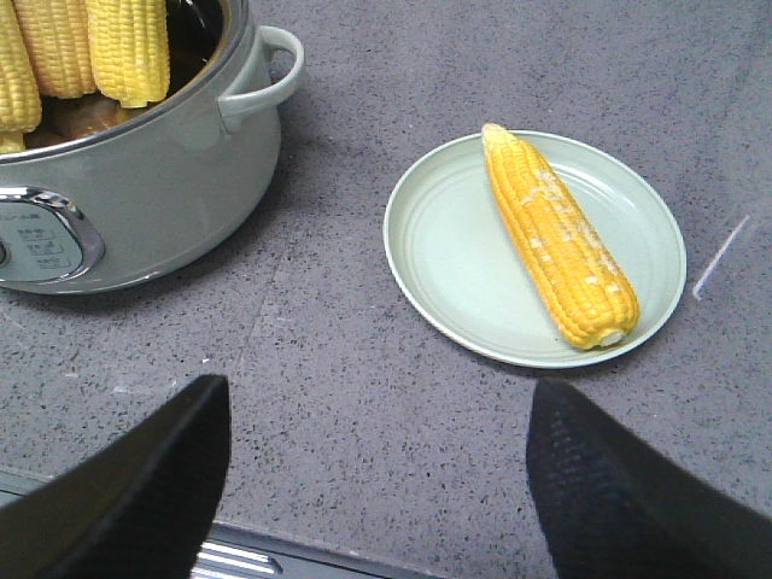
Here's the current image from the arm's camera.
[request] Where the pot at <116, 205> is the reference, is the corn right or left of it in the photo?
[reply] right
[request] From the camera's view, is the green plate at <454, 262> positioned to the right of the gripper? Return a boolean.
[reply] true
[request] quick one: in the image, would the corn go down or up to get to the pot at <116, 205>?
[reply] up
